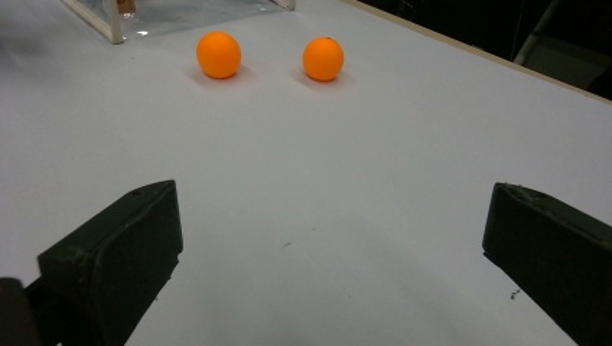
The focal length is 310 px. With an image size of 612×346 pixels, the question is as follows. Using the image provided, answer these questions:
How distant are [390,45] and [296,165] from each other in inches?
10.30

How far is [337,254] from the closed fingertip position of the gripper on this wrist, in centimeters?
7.2

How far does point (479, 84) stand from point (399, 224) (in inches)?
9.47

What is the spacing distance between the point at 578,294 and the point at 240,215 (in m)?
0.151

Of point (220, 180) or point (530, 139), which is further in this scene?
point (530, 139)

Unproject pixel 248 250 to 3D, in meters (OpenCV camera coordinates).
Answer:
(-0.030, 0.042, 0.168)

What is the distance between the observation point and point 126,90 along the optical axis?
10.26 inches

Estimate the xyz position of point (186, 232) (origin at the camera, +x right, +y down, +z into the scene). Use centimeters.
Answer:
(-6.5, 3.3, 17.2)

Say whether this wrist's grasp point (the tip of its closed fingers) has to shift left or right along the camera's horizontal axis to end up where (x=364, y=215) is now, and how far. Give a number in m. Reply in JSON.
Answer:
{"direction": "right", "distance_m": 0.028}

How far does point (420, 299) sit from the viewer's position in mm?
159

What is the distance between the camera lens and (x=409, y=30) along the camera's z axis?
1.448 ft

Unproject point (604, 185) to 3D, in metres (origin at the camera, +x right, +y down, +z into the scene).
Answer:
(0.232, 0.010, 0.243)

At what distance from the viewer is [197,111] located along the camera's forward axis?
25.1 centimetres

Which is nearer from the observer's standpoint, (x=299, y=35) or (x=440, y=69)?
(x=440, y=69)

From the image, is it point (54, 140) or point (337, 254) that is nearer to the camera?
point (337, 254)

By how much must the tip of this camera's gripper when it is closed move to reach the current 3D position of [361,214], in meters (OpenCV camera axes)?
(0.026, 0.019, 0.083)

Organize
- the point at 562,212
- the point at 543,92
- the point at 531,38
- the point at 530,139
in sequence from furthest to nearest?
the point at 531,38 > the point at 543,92 > the point at 530,139 > the point at 562,212

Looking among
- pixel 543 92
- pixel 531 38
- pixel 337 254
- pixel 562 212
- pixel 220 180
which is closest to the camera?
pixel 562 212

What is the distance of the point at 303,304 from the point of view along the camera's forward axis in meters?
0.151

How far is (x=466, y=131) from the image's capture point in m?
0.274

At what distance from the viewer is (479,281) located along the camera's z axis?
170 mm

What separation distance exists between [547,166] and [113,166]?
1.060 ft

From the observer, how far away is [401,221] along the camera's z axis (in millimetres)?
194

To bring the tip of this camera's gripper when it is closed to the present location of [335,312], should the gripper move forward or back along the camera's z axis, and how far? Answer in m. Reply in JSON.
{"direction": "forward", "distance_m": 0.038}

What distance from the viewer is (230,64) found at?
27.8cm

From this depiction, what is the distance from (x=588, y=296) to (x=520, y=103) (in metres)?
0.322

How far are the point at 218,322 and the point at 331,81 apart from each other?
24.2cm
